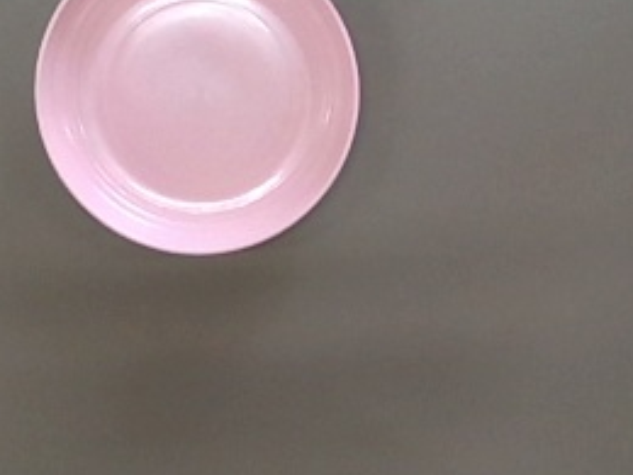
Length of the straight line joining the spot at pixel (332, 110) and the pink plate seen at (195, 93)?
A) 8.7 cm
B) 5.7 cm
A) 8.7 cm
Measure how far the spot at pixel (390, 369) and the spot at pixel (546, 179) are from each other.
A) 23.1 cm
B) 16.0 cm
B) 16.0 cm
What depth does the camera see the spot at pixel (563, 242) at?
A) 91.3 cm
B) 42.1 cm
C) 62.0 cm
C) 62.0 cm
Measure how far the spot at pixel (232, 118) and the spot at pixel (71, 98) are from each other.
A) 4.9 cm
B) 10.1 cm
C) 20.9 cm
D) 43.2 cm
B) 10.1 cm
